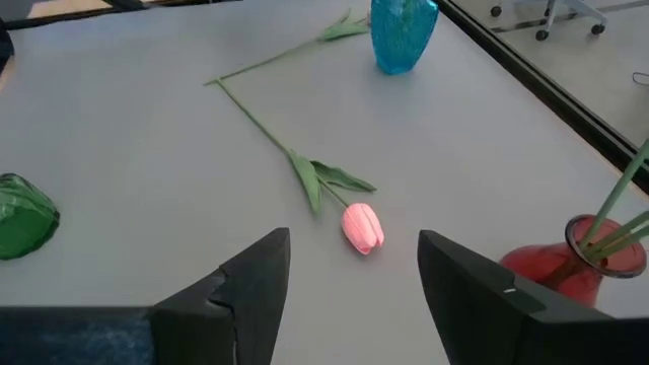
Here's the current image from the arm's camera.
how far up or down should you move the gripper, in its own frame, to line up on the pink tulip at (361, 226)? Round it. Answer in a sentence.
The up/down move of the end effector in its own frame that lines it up with the pink tulip at (361, 226) is 8 centimeters down.
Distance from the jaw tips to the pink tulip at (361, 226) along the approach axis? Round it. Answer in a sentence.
The forward distance from the fingertips along the gripper's pointing direction to the pink tulip at (361, 226) is 17 centimeters.
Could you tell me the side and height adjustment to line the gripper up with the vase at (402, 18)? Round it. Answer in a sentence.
To aim the arm at the vase at (402, 18), jog it 8 centimeters to the right and 11 centimeters up.
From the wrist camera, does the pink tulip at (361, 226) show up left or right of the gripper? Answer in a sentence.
Relative to the gripper, the pink tulip at (361, 226) is on the right.
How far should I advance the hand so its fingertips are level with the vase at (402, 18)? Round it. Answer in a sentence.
In the gripper's forward direction, the gap from the tips to the vase at (402, 18) measures 35 centimeters.
